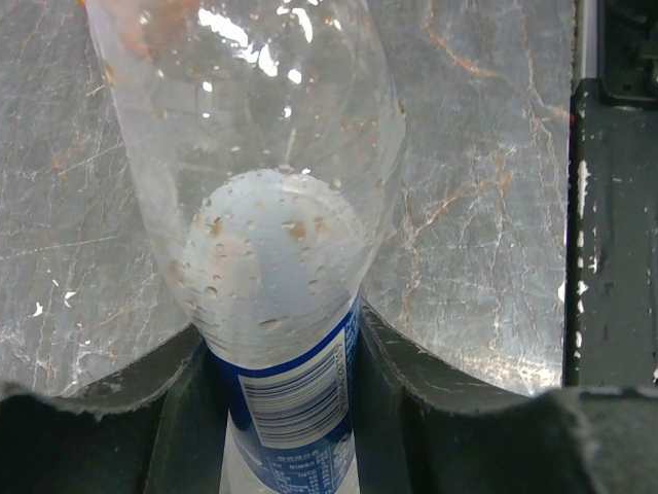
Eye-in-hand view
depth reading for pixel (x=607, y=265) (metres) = 0.287
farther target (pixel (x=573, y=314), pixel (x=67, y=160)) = pixel (x=67, y=160)
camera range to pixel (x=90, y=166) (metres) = 0.361
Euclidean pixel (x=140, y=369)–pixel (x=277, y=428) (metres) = 0.035
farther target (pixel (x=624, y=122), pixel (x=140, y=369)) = pixel (x=624, y=122)
